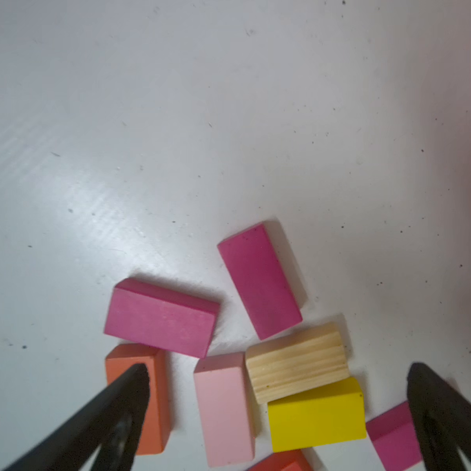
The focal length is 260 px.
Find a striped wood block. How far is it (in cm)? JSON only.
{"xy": [295, 363], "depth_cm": 16.3}
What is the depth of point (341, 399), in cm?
16.8
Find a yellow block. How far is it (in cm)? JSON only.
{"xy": [316, 415], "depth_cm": 16.8}
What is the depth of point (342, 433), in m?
0.170
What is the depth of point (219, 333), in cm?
17.2
